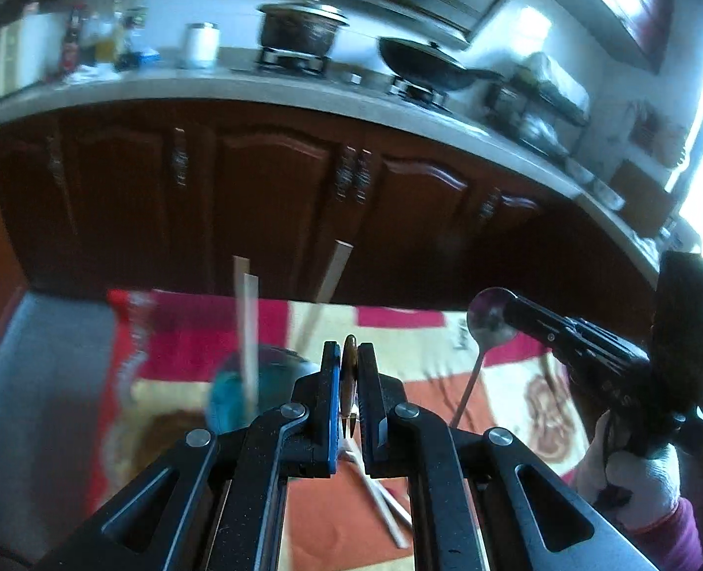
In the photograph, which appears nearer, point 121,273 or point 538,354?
point 538,354

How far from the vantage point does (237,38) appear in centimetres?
76.8

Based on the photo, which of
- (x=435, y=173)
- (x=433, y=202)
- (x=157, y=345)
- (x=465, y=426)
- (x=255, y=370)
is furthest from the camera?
(x=433, y=202)

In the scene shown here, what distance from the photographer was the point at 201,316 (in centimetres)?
38.0

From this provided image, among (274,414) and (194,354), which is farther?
(194,354)

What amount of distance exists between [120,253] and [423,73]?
1029mm

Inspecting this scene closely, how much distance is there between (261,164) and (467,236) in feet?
2.12

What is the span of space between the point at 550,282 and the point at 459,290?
36.0cm

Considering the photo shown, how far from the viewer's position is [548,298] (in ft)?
3.13

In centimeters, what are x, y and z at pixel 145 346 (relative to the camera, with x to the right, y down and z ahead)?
(-29.6, 9.0, 36.0)

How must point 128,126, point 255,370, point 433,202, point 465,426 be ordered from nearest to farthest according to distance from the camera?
point 255,370, point 465,426, point 128,126, point 433,202

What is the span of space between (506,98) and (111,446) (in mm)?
1595

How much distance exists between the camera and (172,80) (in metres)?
0.43

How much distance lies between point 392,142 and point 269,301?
477mm

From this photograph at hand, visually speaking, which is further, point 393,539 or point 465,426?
point 465,426

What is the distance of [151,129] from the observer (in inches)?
19.89

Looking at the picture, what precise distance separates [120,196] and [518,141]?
1397 millimetres

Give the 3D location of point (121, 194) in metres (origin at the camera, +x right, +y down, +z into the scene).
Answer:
(-0.594, -0.233, 0.593)

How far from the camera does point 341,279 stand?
95.5cm

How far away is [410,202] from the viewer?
78.6 cm

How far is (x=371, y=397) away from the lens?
8.8 centimetres

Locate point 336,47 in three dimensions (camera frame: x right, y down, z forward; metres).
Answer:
(-0.051, -0.877, 0.871)

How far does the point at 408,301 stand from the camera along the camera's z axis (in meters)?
1.09
